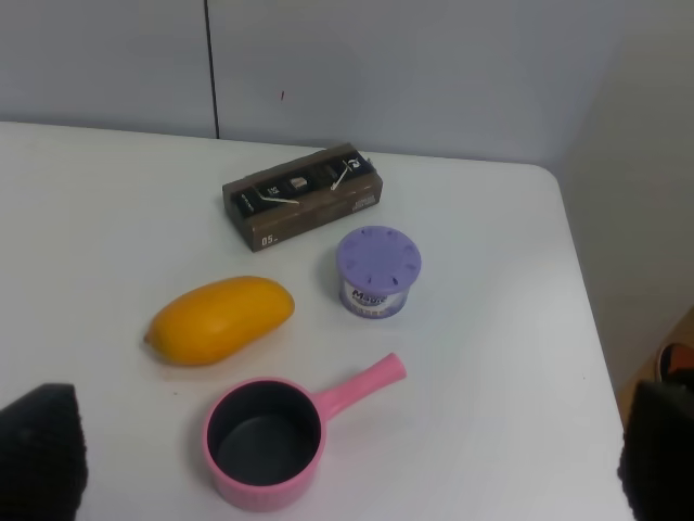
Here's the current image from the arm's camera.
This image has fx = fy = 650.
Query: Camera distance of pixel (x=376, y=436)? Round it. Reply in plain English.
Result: The camera is separated from pixel (x=376, y=436) by 21 in.
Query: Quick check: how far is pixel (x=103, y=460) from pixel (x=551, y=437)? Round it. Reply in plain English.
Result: Measured in 3D, the distance from pixel (x=103, y=460) to pixel (x=551, y=437) is 14 in.
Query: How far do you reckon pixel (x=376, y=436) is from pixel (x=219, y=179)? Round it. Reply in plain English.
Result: The distance of pixel (x=376, y=436) from pixel (x=219, y=179) is about 13 in.
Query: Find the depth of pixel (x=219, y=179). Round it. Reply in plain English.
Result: The range from the camera to pixel (x=219, y=179) is 27 in.
